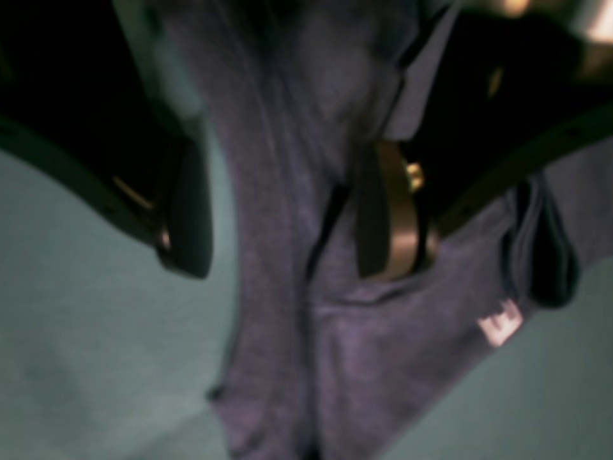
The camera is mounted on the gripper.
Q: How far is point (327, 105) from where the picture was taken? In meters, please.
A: 0.145 m
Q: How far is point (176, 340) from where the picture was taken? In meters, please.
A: 0.112 m
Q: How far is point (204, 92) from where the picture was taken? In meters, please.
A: 0.116 m
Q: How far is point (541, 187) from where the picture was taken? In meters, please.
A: 0.265 m
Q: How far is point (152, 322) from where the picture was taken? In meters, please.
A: 0.107 m
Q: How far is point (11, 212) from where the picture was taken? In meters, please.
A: 0.086 m
